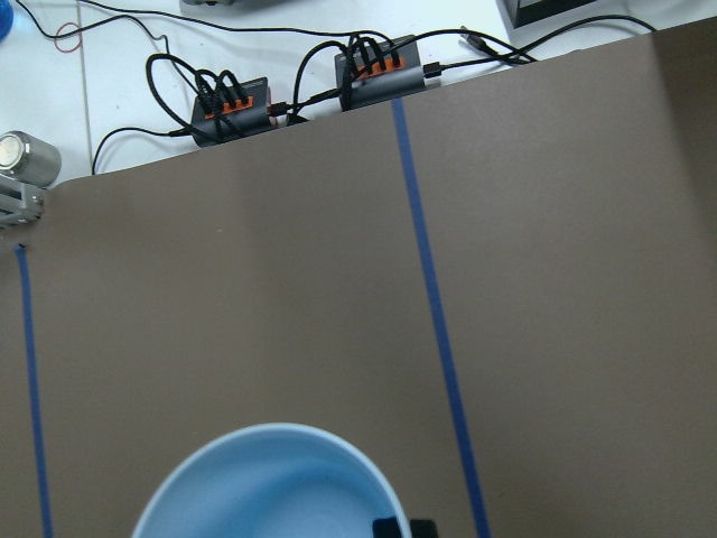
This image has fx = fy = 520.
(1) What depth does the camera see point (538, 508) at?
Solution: ~39.4 cm.
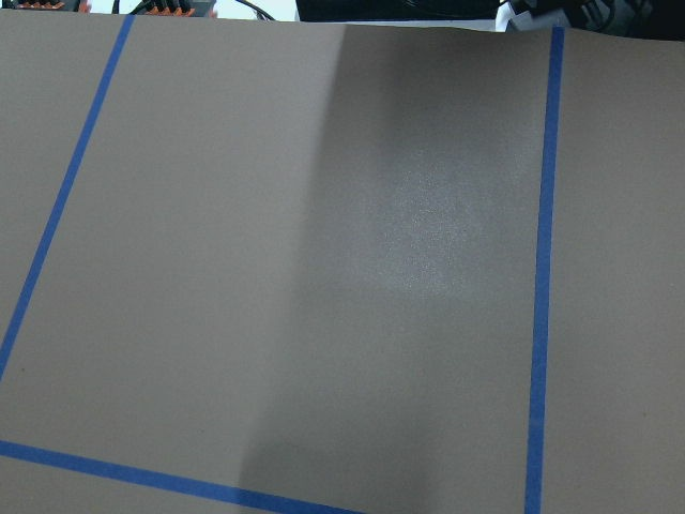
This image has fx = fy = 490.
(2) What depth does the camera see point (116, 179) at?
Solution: ~42.6 cm.
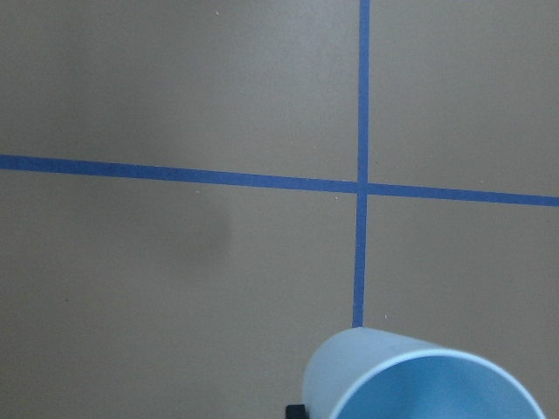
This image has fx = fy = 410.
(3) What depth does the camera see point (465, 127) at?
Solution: ~38.9 cm.
